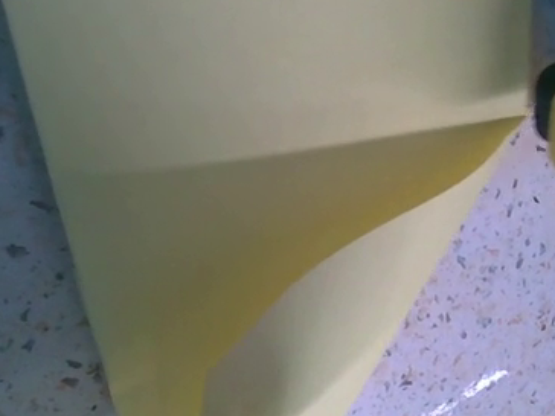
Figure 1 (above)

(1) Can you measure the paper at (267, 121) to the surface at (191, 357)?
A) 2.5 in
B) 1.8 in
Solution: B) 1.8 in
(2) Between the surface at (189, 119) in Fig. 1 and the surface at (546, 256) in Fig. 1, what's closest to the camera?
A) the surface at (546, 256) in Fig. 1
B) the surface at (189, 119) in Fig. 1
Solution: B) the surface at (189, 119) in Fig. 1
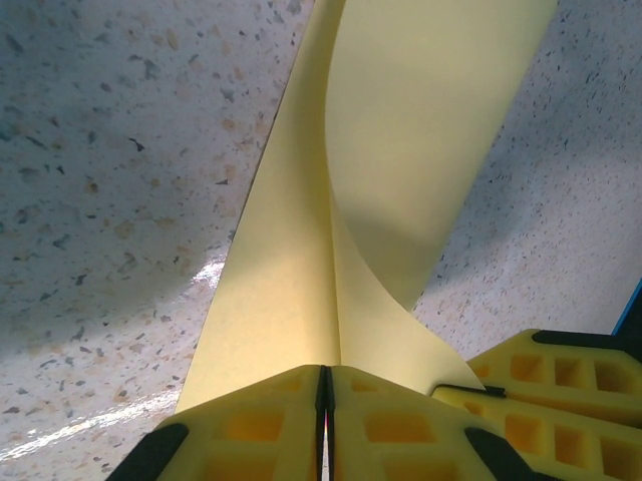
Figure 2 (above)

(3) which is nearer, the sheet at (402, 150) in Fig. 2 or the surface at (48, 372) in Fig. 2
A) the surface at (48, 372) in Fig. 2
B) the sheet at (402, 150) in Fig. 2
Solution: A) the surface at (48, 372) in Fig. 2
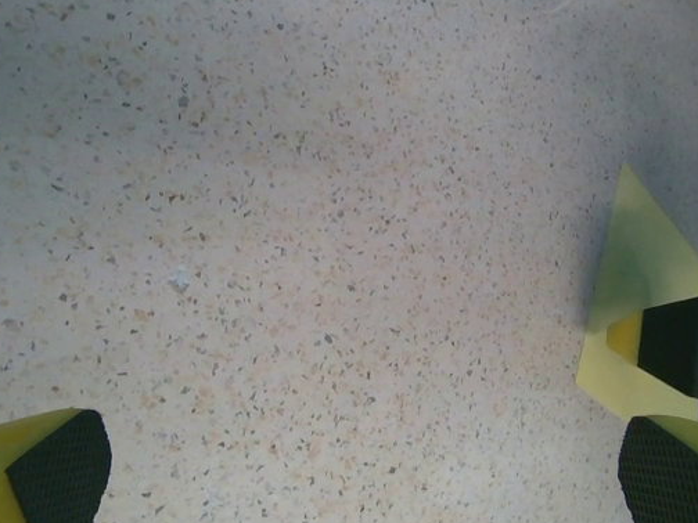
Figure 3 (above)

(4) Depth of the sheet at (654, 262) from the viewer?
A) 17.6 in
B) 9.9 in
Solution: A) 17.6 in
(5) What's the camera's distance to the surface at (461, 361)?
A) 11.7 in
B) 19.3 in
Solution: A) 11.7 in
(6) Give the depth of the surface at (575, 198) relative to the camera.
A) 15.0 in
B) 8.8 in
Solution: A) 15.0 in
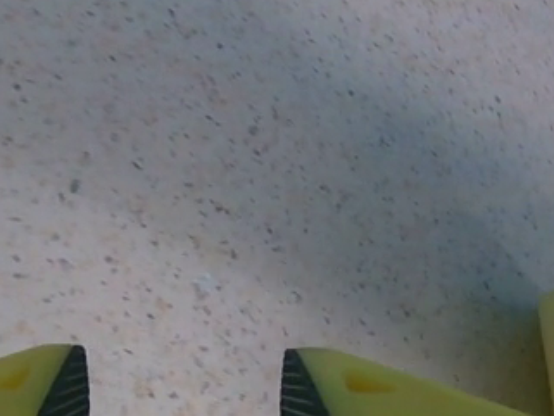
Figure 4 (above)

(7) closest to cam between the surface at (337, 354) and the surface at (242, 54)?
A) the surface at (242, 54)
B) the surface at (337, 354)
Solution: B) the surface at (337, 354)
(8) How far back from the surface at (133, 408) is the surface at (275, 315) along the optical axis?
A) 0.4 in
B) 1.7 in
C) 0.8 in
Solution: B) 1.7 in
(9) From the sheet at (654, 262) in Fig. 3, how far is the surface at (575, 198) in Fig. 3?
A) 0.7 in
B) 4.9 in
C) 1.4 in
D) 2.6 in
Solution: B) 4.9 in
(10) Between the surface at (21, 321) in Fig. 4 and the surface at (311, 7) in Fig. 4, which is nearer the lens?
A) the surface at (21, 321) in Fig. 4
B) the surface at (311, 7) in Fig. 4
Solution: A) the surface at (21, 321) in Fig. 4
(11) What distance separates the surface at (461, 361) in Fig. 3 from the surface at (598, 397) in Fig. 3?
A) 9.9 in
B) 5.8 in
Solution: B) 5.8 in
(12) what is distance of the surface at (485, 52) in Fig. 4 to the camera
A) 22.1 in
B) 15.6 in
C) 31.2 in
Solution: B) 15.6 in
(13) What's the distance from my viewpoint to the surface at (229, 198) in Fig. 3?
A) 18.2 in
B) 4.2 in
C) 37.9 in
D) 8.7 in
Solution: D) 8.7 in
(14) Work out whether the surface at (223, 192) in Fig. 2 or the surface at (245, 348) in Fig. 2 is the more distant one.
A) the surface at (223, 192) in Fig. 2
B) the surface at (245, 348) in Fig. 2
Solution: B) the surface at (245, 348) in Fig. 2
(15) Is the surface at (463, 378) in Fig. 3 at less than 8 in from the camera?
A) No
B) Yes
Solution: A) No
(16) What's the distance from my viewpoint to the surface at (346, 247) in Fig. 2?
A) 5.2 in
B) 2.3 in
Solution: A) 5.2 in
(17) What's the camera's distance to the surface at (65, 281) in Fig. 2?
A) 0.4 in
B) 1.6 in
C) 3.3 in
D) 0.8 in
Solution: C) 3.3 in
